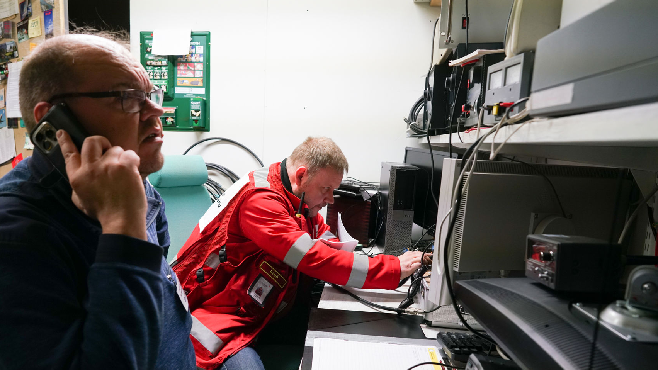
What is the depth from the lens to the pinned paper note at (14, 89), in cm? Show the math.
Edge pixels: (14, 61), (13, 117)
True size across the view ≈ 30.9 cm
Size in the image = √((14 - 13)² + (117 - 61)²) = 56 px
Focal length ≈ 410 px
Distance from the camera = focal length × true size / size in the image = 410 × 30.9 / 56 = 226.2 cm
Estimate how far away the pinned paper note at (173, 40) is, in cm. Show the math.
Edge pixels: (152, 41), (190, 41)
True size across the view ≈ 26.3 cm
Size in the image = 190 - 152 = 38 px
Distance from the camera = focal length × true size / size in the image = 410 × 26.3 / 38 = 283.8 cm
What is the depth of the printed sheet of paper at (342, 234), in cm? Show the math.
Edge pixels: (327, 230), (353, 251)
True size across the view ≈ 13.9 cm
Size in the image = √((353 - 327)² + (251 - 230)²) = 33 px
Distance from the camera = focal length × true size / size in the image = 410 × 13.9 / 33 = 172.7 cm
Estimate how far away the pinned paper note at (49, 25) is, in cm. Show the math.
Edge pixels: (47, 10), (49, 37)
True size across the view ≈ 14.0 cm
Size in the image = √((49 - 47)² + (37 - 10)²) = 27 px
Distance from the camera = focal length × true size / size in the image = 410 × 14.0 / 27 = 212.6 cm
